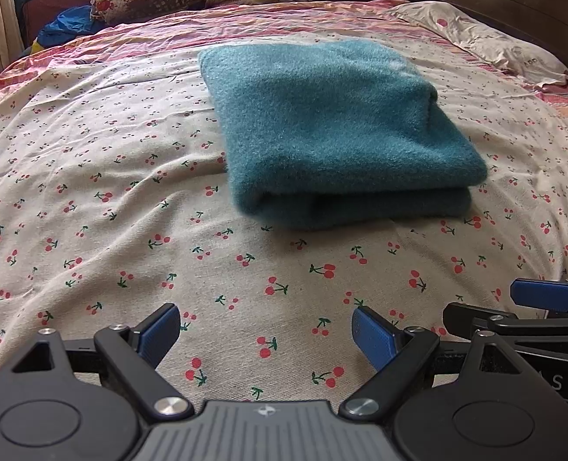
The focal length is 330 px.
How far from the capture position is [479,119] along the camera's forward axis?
15.22 inches

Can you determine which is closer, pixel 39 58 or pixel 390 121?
pixel 390 121

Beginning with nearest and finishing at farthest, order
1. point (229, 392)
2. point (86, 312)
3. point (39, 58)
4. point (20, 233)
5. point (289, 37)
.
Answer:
point (229, 392), point (86, 312), point (20, 233), point (289, 37), point (39, 58)

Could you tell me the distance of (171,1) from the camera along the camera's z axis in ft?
4.438

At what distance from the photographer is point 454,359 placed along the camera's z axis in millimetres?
85

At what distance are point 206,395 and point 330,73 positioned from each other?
27.2 centimetres

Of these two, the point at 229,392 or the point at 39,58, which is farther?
the point at 39,58

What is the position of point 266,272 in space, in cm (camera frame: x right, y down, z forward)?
(-1.2, 2.9, 22.2)

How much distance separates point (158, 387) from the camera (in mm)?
65

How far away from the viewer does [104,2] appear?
1.180 m

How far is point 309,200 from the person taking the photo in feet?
0.733

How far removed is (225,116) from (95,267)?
0.152 meters

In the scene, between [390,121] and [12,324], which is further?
[390,121]

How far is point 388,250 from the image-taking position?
0.775 ft

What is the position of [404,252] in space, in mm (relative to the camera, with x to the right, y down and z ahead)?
(91, 16, 233)

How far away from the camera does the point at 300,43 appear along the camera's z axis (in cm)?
61.6

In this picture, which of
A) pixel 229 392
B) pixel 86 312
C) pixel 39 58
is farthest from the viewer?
pixel 39 58

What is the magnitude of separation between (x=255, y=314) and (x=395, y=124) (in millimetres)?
191

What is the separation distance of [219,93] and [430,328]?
255mm

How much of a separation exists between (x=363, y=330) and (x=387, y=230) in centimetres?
13.4

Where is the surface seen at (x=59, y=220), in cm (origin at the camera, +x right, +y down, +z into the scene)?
(-20.5, -1.0, 24.7)

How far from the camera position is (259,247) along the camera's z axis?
9.30 inches

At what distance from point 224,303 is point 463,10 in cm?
150.6
